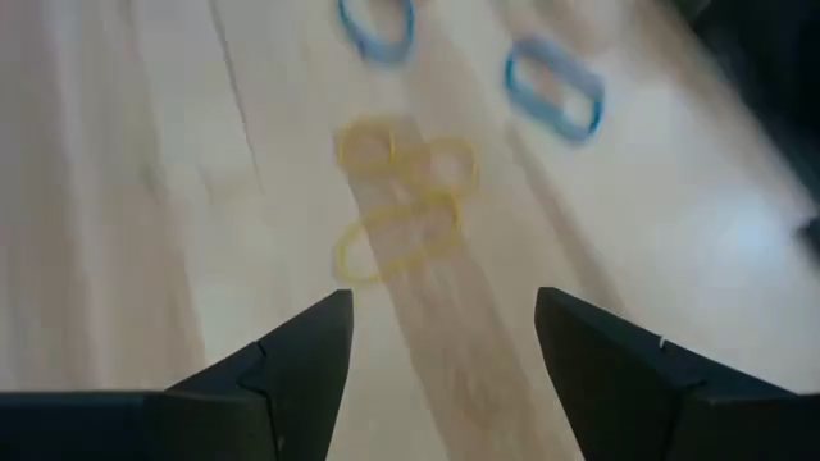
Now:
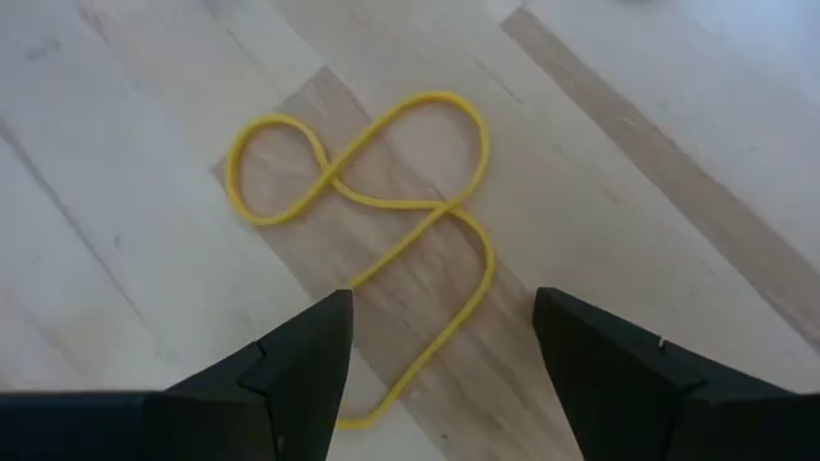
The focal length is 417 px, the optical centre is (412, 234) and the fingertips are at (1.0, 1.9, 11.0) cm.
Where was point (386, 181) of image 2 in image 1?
[420, 178]
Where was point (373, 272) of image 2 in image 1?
[398, 215]
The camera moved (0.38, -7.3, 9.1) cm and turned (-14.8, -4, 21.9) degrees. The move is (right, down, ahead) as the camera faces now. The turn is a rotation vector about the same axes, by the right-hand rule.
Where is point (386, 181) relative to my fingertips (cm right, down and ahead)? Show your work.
Same point in image 1: (420, 178)
Lens distortion: small
With the camera's turn undone = (420, 178) rotated by (14.8, 4, -21.9) degrees = (406, 60)
Shift in y = 60 - 181 = -121 px
Pixels from centre = 60 - 234 = -174 px
Depth = (focal length * move down - pixels from centre * move ahead) / shift = (417 * (-7.3) - (-174) * 9.1) / (-121) = (-3044.1 - (-1583.4)) / (-121) = -1460.7 / (-121) = 12.1 cm
Right of the camera = (x - centre x) * depth / focal length = (386 - 412) * 12.1 / 417 = -0.8 cm
Down from the camera = (y - centre y) * depth / focal length = (181 - 234) * 12.1 / 417 = -1.5 cm
From the fingertips = (right, down, depth) - fingertips = (-0.8, -1.5, 12.1) - (1.0, 1.9, 11.0) = (-1.8, -3.4, 1.1) cm
Would the fingertips close on that exact spot? no
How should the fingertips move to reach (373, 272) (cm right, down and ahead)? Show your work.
Same point in image 1: (398, 215)
Lens distortion: small
With the camera's turn undone = (398, 215) rotated by (14.8, 4, -21.9) degrees = (399, 107)
Shift in y = 107 - 272 = -165 px
Pixels from centre = 107 - 234 = -127 px
Depth = (focal length * move down - pixels from centre * move ahead) / shift = (417 * (-7.3) - (-127) * 9.1) / (-165) = (-3044.1 - (-1155.7)) / (-165) = -1888.4 / (-165) = 11.4 cm
Right of the camera = (x - centre x) * depth / focal length = (373 - 412) * 11.4 / 417 = -1.1 cm
Down from the camera = (y - centre y) * depth / focal length = (272 - 234) * 11.4 / 417 = 1.0 cm
From the fingertips = (right, down, depth) - fingertips = (-1.1, 1.0, 11.4) - (1.0, 1.9, 11.0) = (-2.1, -0.9, 0.4) cm
Would the fingertips close on that exact spot? maybe
